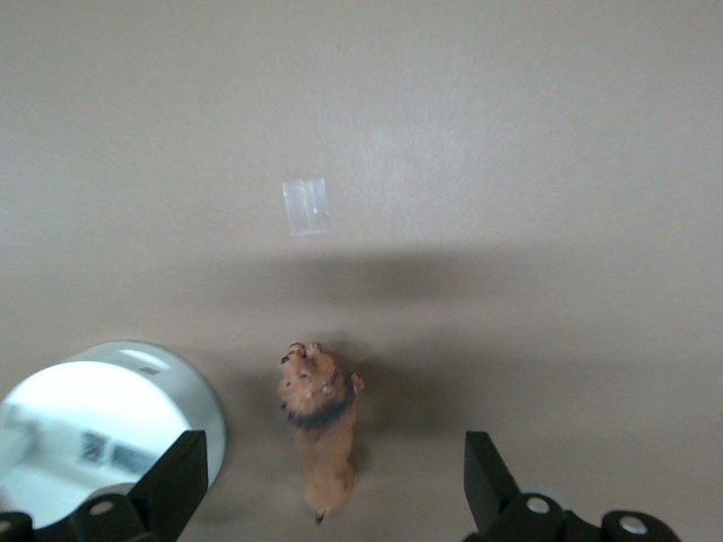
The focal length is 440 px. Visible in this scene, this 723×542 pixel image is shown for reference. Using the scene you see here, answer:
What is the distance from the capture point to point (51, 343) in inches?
10.47

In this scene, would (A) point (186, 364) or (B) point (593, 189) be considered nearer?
(B) point (593, 189)

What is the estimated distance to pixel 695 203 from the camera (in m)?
0.23

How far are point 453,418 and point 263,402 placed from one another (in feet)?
0.37

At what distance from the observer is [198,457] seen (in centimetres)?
14.3

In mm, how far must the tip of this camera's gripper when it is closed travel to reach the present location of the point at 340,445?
50

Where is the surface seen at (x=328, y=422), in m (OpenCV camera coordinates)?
(-0.016, 0.065, 0.194)

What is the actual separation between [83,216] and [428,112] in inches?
8.12

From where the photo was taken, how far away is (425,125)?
0.769 ft

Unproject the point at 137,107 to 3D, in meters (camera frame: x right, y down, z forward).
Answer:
(-0.127, -0.094, 0.242)

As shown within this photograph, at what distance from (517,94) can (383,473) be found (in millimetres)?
229

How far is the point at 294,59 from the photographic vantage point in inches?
9.19

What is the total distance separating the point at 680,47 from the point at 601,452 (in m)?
0.22

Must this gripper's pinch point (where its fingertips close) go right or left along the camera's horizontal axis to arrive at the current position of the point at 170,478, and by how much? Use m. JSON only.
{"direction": "left", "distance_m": 0.044}

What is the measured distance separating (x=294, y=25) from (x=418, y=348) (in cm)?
18.9

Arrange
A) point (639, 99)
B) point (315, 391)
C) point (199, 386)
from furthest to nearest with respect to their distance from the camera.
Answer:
1. point (199, 386)
2. point (639, 99)
3. point (315, 391)

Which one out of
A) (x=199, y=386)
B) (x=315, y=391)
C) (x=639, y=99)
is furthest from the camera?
(x=199, y=386)

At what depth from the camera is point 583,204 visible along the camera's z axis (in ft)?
0.77

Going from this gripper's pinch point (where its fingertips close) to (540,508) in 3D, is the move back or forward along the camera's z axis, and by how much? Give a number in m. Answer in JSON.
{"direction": "back", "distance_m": 0.062}

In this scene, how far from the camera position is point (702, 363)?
0.797 ft

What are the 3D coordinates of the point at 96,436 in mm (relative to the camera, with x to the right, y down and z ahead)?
(-151, 91, 245)

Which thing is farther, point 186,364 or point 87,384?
point 186,364

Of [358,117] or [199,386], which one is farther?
[199,386]

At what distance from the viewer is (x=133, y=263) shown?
0.839 ft

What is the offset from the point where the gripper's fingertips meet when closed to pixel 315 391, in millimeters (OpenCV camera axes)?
(-11, -13, 21)

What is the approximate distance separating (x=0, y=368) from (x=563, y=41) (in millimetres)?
377

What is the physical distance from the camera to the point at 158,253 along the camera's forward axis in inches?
9.99
